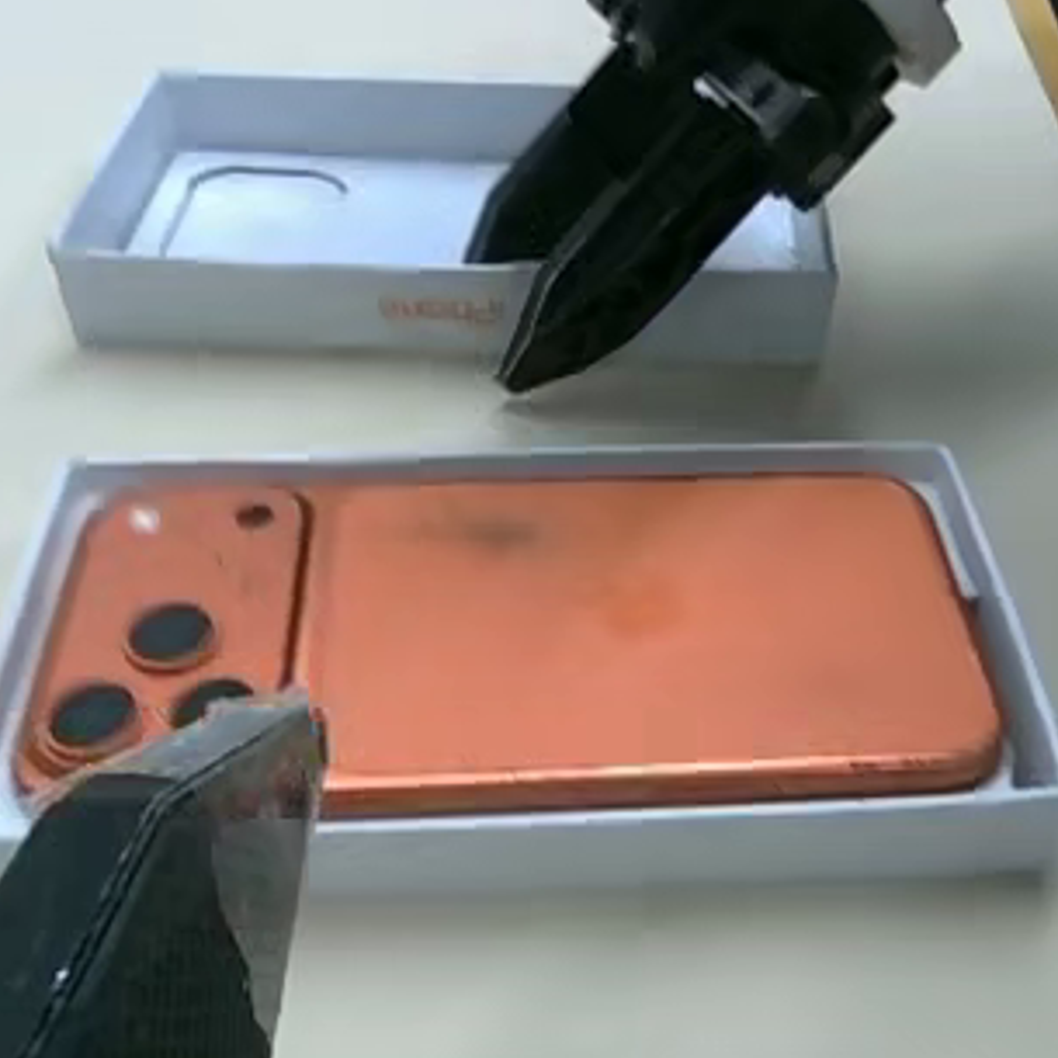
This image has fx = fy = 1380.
If someone blew on the phone from the side facing away from the middle of the photo, which way would it drift in the image, left or right?
a) left b) right
Answer: a
Using clock directions with 12 straight ahead, is the phone nearer 3 o'clock or 9 o'clock for someone in front of the camera facing it?
a) 9 o'clock b) 3 o'clock
Answer: a
